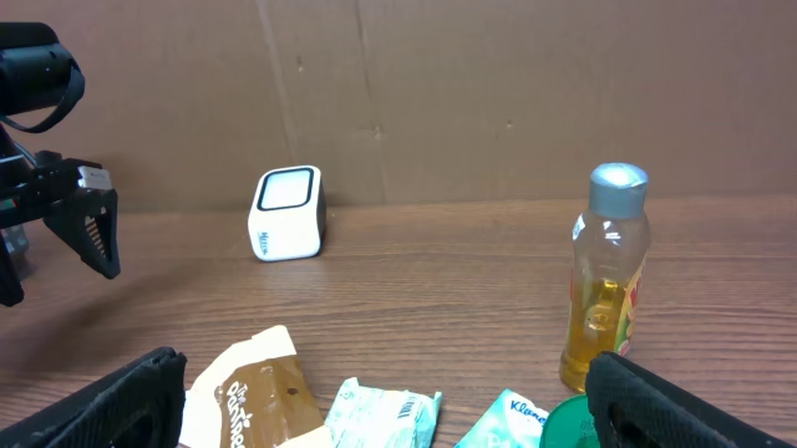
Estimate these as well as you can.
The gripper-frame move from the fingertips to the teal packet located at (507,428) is 68 mm to the right, 146 mm down and 100 mm forward.
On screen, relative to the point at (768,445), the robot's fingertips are higher.
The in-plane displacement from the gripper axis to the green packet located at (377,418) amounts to 12 mm to the left and 161 mm down.
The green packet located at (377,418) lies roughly 201 mm from the fingertips.
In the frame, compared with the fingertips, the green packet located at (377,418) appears lower.
